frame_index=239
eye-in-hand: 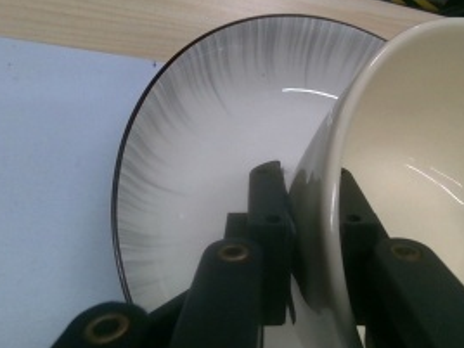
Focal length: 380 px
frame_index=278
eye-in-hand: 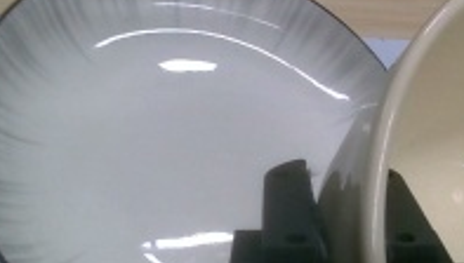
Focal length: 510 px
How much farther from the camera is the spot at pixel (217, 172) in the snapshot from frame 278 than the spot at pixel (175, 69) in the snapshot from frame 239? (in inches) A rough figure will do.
3

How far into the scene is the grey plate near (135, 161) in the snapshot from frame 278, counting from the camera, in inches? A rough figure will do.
8

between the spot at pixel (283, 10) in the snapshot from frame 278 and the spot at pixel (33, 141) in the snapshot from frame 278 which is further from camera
spot at pixel (283, 10) in the snapshot from frame 278

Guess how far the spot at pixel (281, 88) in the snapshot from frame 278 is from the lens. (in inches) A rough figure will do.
10

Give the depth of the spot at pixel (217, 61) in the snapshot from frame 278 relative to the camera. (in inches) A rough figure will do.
9

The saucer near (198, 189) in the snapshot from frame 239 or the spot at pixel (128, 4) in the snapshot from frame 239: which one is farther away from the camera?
spot at pixel (128, 4) in the snapshot from frame 239

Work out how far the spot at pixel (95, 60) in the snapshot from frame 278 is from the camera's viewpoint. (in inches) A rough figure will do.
9

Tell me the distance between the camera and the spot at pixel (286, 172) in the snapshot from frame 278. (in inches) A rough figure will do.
4

